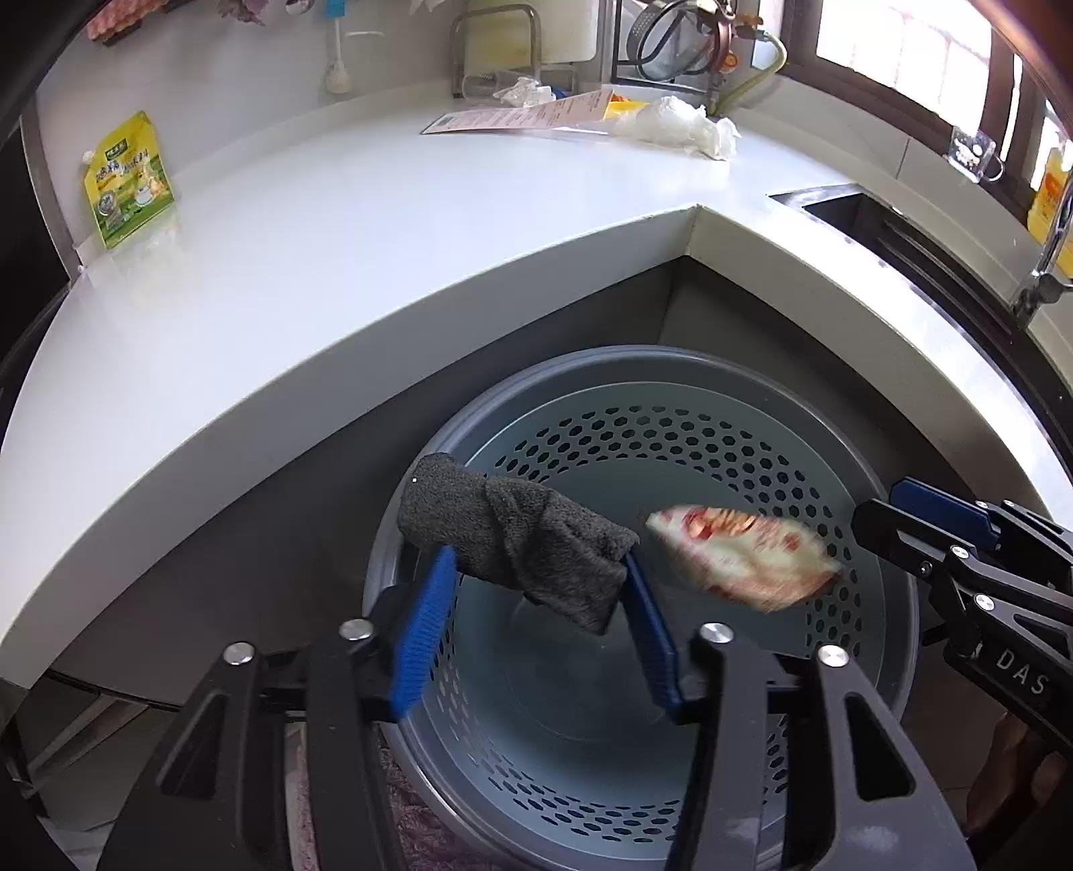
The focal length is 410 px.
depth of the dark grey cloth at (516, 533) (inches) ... 4.5
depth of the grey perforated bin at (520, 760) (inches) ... 6.8
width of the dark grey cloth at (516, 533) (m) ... 0.033
